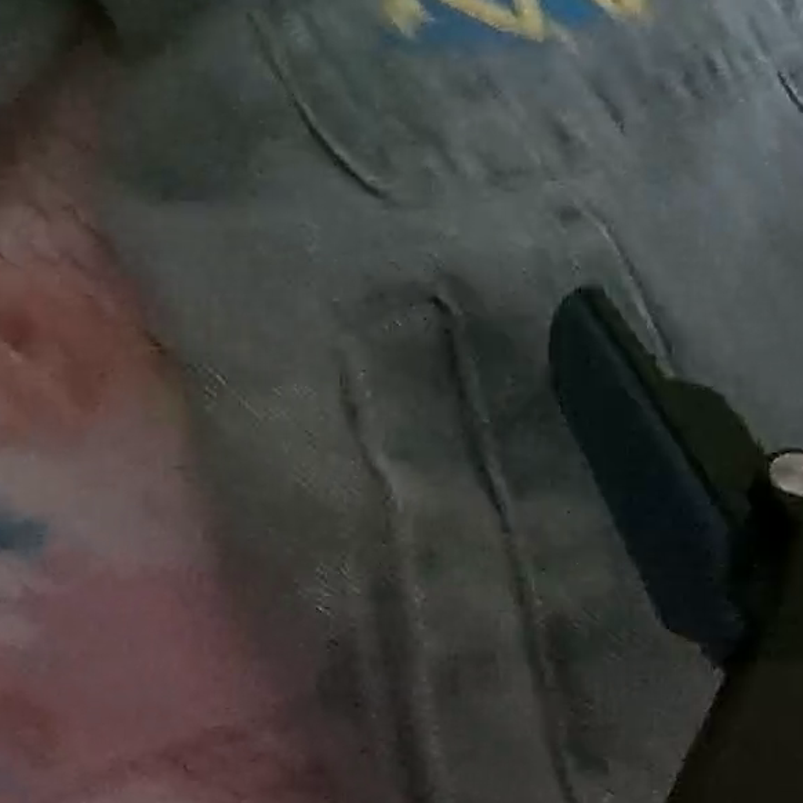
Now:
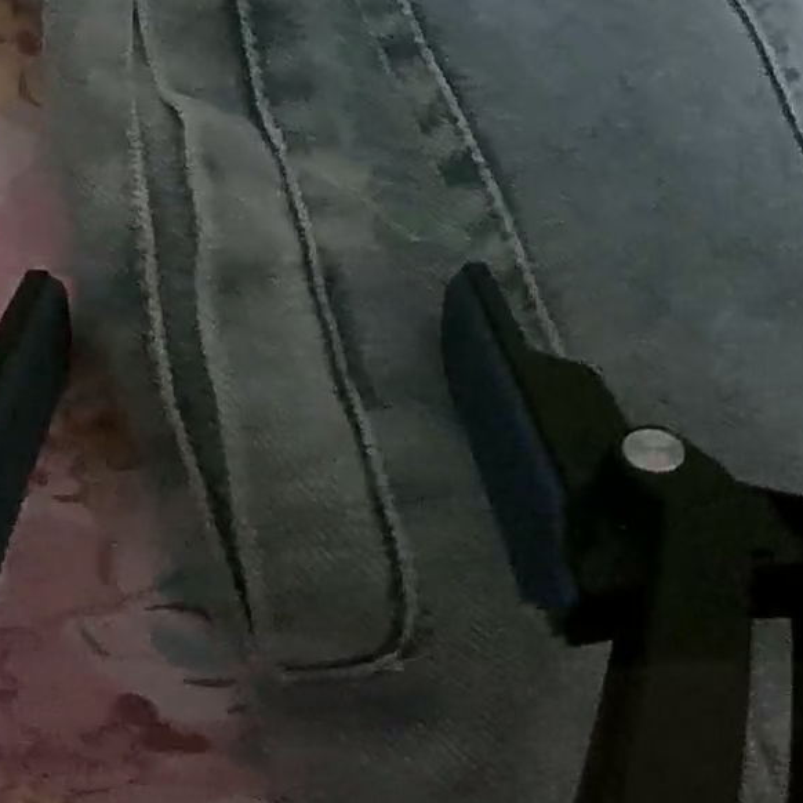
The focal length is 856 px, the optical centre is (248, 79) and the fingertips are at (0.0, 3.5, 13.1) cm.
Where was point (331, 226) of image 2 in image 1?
[561, 574]
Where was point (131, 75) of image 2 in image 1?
[339, 446]
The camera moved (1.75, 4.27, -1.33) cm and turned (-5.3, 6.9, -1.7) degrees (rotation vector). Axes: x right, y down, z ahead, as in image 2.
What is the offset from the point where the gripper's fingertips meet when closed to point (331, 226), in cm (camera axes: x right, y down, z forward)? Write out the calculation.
In image 1: (561, 574)
Lens distortion: too large to triangulate
Depth ≈ 12.9 cm
Right of the camera = (x - centre x) * depth / focal length = (331 - 248) * 12.9 / 856 = 1.3 cm
Down from the camera = (y - centre y) * depth / focal length = (226 - 79) * 12.9 / 856 = 2.2 cm
Offset = (right, down, depth) - fingertips = (1.3, 2.2, 12.9) - (0.0, 3.5, 13.1) = (1.3, -1.3, -0.2) cm
Is that point where the fingertips would close? maybe
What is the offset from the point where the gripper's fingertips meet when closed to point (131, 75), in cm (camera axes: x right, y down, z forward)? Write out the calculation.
In image 1: (339, 446)
Lens distortion: too large to triangulate
Depth ≈ 13.8 cm
Right of the camera = (x - centre x) * depth / focal length = (131 - 248) * 13.8 / 856 = -1.9 cm
Down from the camera = (y - centre y) * depth / focal length = (75 - 79) * 13.8 / 856 = -0.1 cm
Offset = (right, down, depth) - fingertips = (-1.9, -0.1, 13.8) - (0.0, 3.5, 13.1) = (-1.9, -3.6, 0.7) cm
Is that point where the fingertips would close? no
